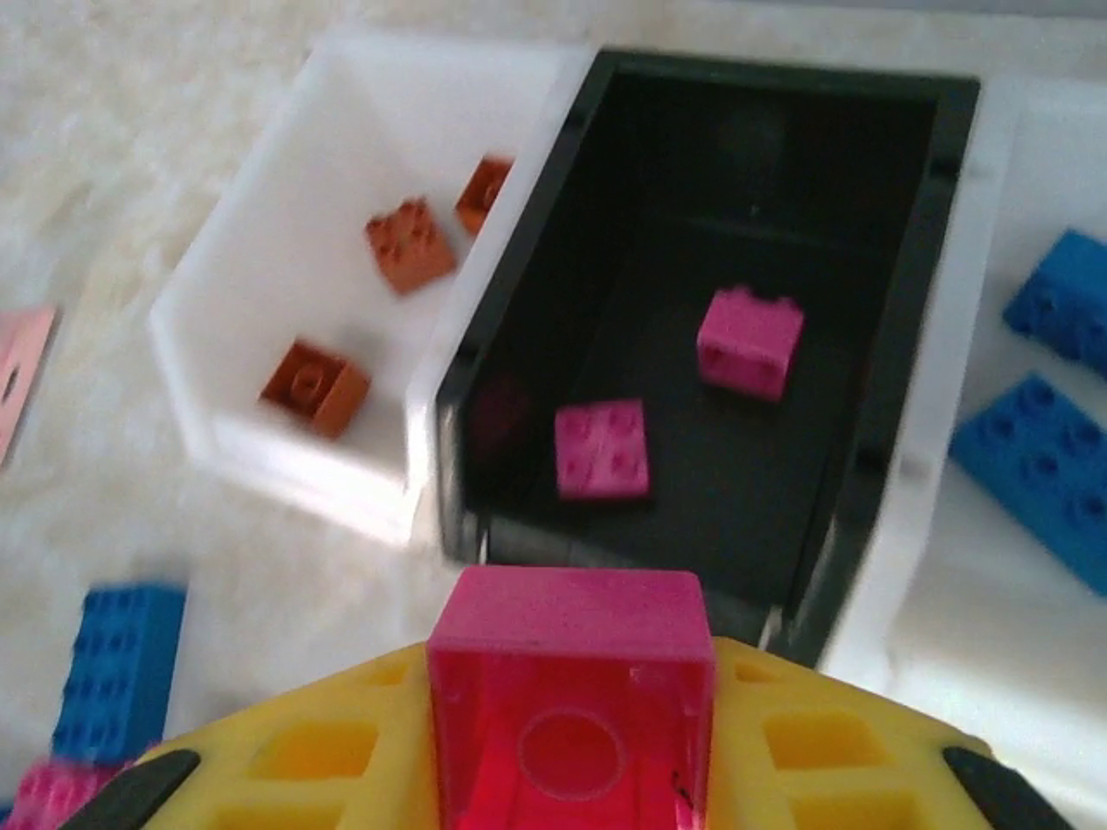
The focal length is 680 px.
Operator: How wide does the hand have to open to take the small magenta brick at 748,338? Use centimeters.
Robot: 3.2
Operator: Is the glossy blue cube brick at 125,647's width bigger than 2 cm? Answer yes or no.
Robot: yes
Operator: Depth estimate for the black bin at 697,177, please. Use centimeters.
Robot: 26.0
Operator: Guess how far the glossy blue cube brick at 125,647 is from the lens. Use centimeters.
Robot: 25.5
